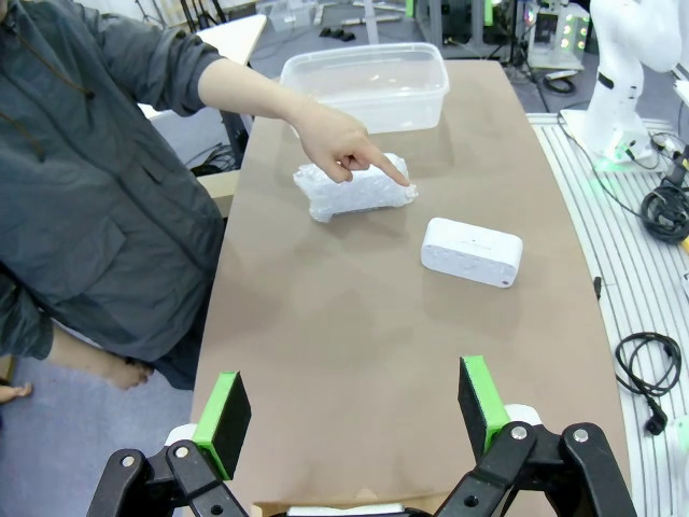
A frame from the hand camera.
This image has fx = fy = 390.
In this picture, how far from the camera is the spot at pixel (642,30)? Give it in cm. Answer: 45.6 cm, roughly.
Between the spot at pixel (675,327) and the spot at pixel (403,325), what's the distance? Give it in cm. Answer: 57.5 cm or so.
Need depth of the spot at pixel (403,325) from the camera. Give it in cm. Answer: Roughly 53.1 cm from the viewpoint.
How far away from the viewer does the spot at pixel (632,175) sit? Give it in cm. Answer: That's 77.7 cm.
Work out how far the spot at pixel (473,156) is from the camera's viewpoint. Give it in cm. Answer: About 68.2 cm.
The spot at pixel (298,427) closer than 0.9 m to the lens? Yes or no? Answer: Yes.
